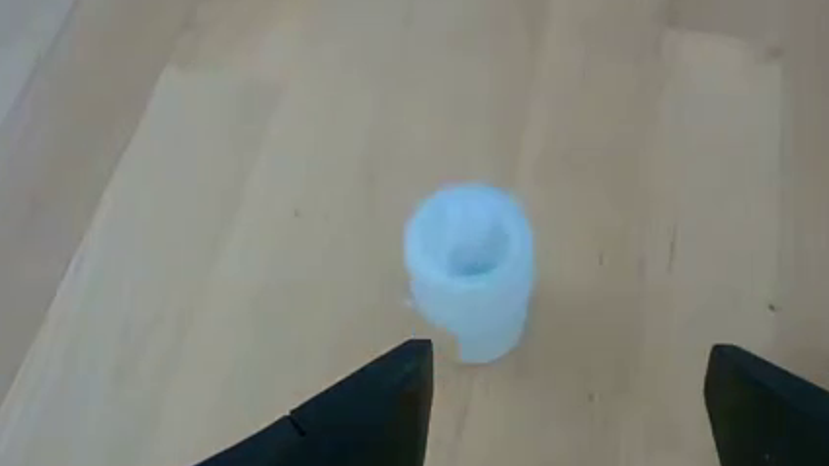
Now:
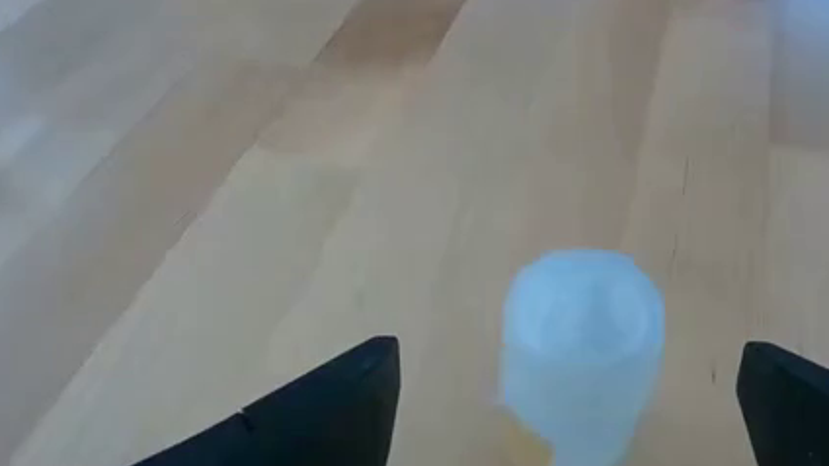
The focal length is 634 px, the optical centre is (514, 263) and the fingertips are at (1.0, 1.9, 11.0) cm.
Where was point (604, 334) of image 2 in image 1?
[488, 259]
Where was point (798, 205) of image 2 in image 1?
[685, 91]
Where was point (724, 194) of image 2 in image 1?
[618, 83]
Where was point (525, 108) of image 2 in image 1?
[432, 2]
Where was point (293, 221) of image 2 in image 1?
[221, 142]
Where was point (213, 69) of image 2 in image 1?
out of view
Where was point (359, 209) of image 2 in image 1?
[280, 123]
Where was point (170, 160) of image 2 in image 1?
[90, 87]
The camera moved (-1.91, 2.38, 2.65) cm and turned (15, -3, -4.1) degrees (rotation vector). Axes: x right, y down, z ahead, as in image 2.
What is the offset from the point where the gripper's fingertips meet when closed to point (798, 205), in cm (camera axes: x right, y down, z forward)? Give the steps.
Match in image 1: (685, 91)
Lens distortion: small
With the camera's turn undone = (685, 91) rotated by (-15, 3, 4.1) degrees = (721, 273)
Shift in x = 721 − 798 = -77 px
Pixels from centre = 721 − 514 = 207 px
Depth = (focal length × move right − pixels from centre × move ahead) / shift = (634 × (-1.91) − 207 × 2.65) / (-77) = (-1210.94 − 548.55) / (-77) = -1759.49 / (-77) = 22.9 cm
Right of the camera = (x − centre x) × depth / focal length = (798 − 514) × 22.9 / 634 = 10.3 cm
Down from the camera = (y − centre y) × depth / focal length = (205 − 263) × 22.9 / 634 = -2.1 cm
Offset = (right, down, depth) − fingertips = (10.3, -2.1, 22.9) − (1.0, 1.9, 11.0) = (9.3, -4.0, 11.9) cm
Would closing now pinch that exact spot? no
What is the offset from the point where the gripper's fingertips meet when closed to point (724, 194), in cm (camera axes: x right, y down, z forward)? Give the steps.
Match in image 1: (618, 83)
Lens distortion: small
With the camera's turn undone = (618, 83) rotated by (-15, 3, 4.1) degrees = (655, 261)
Shift in x = 655 − 724 = -69 px
Pixels from centre = 655 − 514 = 141 px
Depth = (focal length × move right − pixels from centre × move ahead) / shift = (634 × (-1.91) − 141 × 2.65) / (-69) = (-1210.94 − 373.65) / (-69) = -1584.59 / (-69) = 23.0 cm
Right of the camera = (x − centre x) × depth / focal length = (724 − 514) × 23.0 / 634 = 7.6 cm
Down from the camera = (y − centre y) × depth / focal length = (194 − 263) × 23.0 / 634 = -2.5 cm
Offset = (right, down, depth) − fingertips = (7.6, -2.5, 23.0) − (1.0, 1.9, 11.0) = (6.6, -4.4, 12.0) cm
Would closing now pinch that exact spot? no
